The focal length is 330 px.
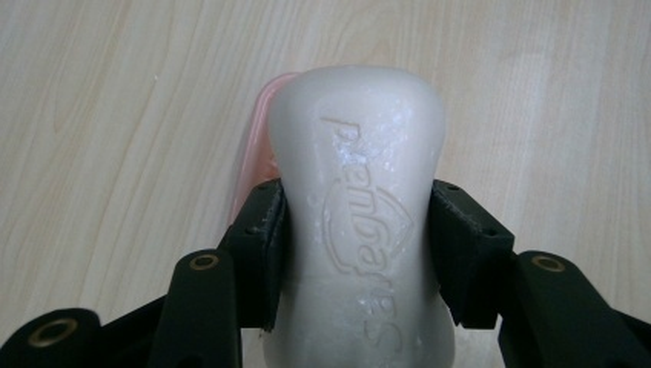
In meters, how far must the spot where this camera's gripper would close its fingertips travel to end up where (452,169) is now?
0.098

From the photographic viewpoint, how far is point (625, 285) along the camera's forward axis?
0.567 ft

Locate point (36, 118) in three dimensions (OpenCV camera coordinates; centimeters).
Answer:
(-18.4, -4.2, 21.0)

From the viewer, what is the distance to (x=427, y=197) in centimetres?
8.0

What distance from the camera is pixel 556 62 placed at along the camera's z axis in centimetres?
19.2

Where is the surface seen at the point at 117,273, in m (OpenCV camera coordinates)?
(-0.121, 0.052, 0.192)

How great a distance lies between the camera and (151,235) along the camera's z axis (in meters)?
0.194

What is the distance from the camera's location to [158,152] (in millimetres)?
201

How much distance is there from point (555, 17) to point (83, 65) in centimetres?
29.3

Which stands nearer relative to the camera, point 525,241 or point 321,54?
point 525,241

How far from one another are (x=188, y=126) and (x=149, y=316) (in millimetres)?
159

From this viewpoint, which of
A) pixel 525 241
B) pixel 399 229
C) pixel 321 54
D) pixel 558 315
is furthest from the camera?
pixel 321 54

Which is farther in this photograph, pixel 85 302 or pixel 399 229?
pixel 85 302

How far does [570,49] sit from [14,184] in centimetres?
34.5

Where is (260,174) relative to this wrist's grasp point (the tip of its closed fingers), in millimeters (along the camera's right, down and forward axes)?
(-43, -13, 56)

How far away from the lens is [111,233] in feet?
0.643

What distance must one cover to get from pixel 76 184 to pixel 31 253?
4.8 cm

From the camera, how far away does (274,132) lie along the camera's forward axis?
0.271ft

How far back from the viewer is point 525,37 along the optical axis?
7.69 inches

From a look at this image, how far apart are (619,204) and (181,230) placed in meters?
0.243

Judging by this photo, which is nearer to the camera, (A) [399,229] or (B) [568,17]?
(A) [399,229]

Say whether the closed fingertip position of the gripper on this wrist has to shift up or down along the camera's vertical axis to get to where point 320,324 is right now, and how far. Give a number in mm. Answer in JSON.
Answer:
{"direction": "down", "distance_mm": 22}

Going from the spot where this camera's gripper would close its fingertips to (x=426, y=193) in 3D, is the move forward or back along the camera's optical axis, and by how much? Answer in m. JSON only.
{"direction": "back", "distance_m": 0.035}

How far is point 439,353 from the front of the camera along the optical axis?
75 mm

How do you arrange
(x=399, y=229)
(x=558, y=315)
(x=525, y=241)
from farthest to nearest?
1. (x=525, y=241)
2. (x=399, y=229)
3. (x=558, y=315)

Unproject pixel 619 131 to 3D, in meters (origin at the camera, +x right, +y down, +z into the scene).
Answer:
(0.164, -0.030, 0.184)

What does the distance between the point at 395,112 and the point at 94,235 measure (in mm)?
201
